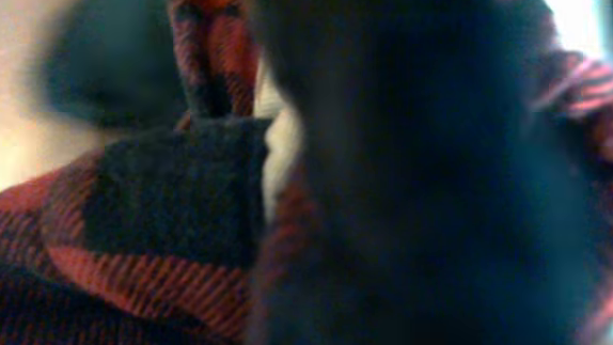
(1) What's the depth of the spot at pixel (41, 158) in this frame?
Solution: 33.3 centimetres
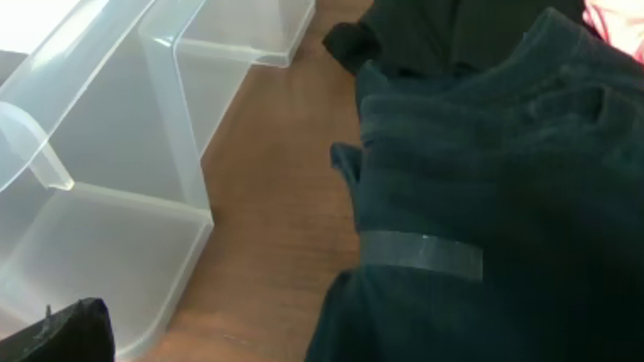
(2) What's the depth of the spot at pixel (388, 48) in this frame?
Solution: 25.9 centimetres
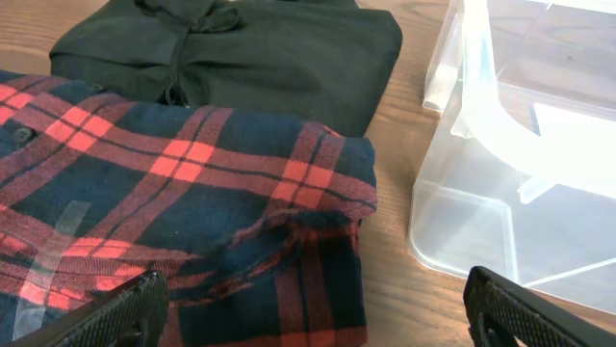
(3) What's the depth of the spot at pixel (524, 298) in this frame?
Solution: 7.4 centimetres
